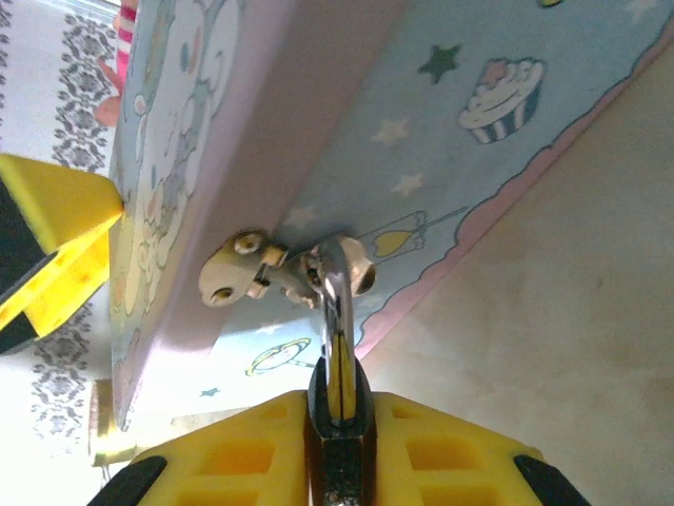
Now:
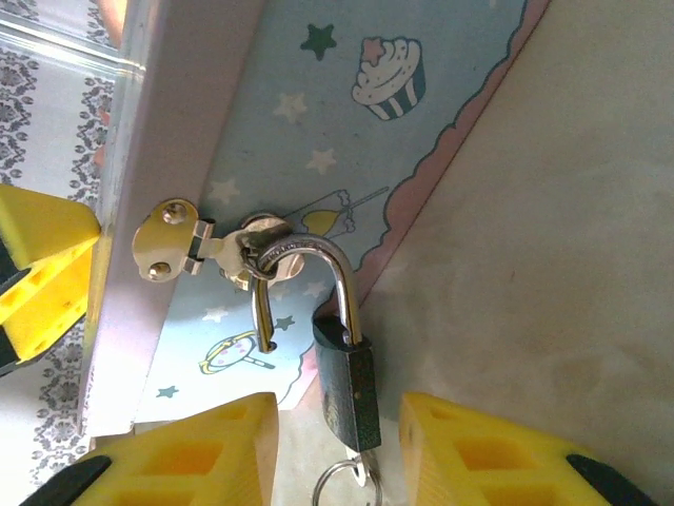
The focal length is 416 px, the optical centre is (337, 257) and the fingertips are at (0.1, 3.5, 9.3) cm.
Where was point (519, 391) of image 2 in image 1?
[602, 401]
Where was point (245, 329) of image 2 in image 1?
[296, 338]
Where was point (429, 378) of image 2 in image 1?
[491, 377]
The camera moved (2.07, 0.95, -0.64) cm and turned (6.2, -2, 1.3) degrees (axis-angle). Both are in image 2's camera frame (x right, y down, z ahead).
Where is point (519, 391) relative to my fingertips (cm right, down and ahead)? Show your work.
Same point in image 1: (602, 401)
Lens distortion: small
Corrected for the turn = (602, 401) rotated by (-6.2, 2, -1.3) degrees = (640, 451)
Disparity in x = 640 − 519 = 121 px
Pixels from centre = 640 − 337 = 303 px
Depth = (focal length × move right − pixels from centre × move ahead) / disparity = (416 × 2.07 − 303 × (-0.64)) / 121 = (861.12 − (-193.92)) / 121 = 1055.04 / 121 = 8.7 cm
Right of the camera = (x − centre x) × depth / focal length = (519 − 337) × 8.7 / 416 = 3.8 cm
Down from the camera = (y − centre y) × depth / focal length = (391 − 257) × 8.7 / 416 = 2.8 cm
From the fingertips = (right, down, depth) − fingertips = (3.8, 2.8, 8.7) − (0.1, 3.5, 9.3) = (3.7, -0.7, -0.6) cm
Between the fingers? maybe
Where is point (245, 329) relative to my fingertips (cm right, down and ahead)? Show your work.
Same point in image 1: (296, 338)
Lens distortion: small
Corrected for the turn = (296, 338) rotated by (-6.2, 2, -1.3) degrees = (312, 386)
Disparity in x = 312 − 245 = 67 px
Pixels from centre = 312 − 337 = -25 px
Depth = (focal length × move right − pixels from centre × move ahead) / disparity = (416 × 2.07 − (-25) × (-0.64)) / 67 = (861.12 − 16) / 67 = 845.12 / 67 = 12.6 cm
Right of the camera = (x − centre x) × depth / focal length = (245 − 337) × 12.6 / 416 = -2.8 cm
Down from the camera = (y − centre y) × depth / focal length = (329 − 257) × 12.6 / 416 = 2.2 cm
From the fingertips = (right, down, depth) − fingertips = (-2.8, 2.2, 12.6) − (0.1, 3.5, 9.3) = (-2.9, -1.3, 3.3) cm
Between the fingers? no
